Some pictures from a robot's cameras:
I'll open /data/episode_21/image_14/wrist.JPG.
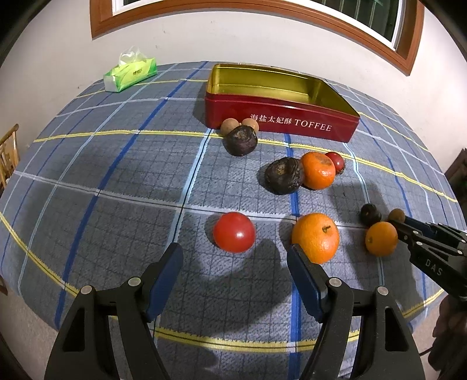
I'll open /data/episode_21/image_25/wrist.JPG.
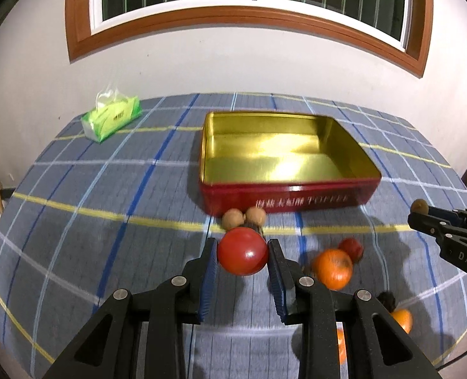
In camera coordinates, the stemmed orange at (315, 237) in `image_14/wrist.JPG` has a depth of 5 inches.
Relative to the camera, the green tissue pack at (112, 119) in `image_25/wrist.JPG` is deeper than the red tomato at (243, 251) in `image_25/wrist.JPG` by 10 inches.
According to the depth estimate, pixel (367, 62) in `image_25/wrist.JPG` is 20 inches from the camera.
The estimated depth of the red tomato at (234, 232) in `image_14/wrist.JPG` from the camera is 5 inches.
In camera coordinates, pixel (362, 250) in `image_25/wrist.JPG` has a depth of 7 inches.
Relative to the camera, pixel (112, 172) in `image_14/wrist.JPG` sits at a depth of 7 inches.
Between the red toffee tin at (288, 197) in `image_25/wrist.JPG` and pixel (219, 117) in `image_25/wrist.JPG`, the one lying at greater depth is pixel (219, 117) in `image_25/wrist.JPG`.
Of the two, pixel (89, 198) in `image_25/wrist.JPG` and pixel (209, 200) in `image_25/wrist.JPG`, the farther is pixel (89, 198) in `image_25/wrist.JPG`.
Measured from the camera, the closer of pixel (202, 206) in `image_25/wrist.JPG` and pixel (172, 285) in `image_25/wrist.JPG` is pixel (172, 285) in `image_25/wrist.JPG`.
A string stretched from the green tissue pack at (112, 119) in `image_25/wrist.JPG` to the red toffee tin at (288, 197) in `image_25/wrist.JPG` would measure 15 inches.
